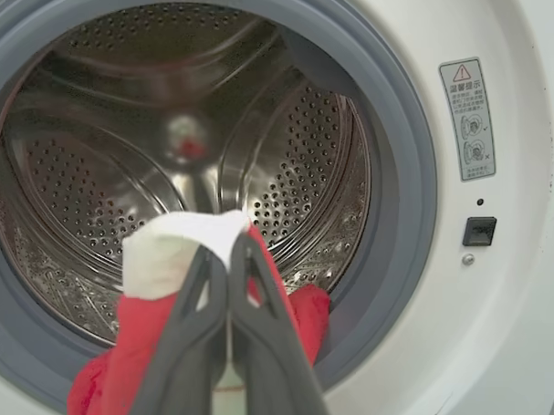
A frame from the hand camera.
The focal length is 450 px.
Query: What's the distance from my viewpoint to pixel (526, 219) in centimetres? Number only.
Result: 31.2
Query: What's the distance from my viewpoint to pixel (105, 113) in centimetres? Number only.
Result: 47.7
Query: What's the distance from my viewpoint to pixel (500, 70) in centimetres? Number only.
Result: 27.0
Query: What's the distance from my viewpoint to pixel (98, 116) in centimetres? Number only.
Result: 47.6
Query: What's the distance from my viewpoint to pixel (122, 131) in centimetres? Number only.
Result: 49.4
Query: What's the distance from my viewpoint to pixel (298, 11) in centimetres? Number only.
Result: 23.1
